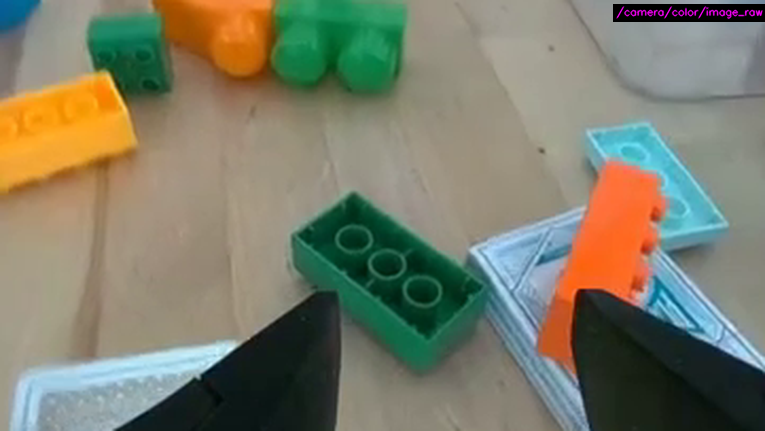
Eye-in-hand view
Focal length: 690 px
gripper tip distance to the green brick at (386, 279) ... 0.121 m
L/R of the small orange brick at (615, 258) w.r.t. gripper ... right
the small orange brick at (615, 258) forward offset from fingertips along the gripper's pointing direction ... 0.089 m
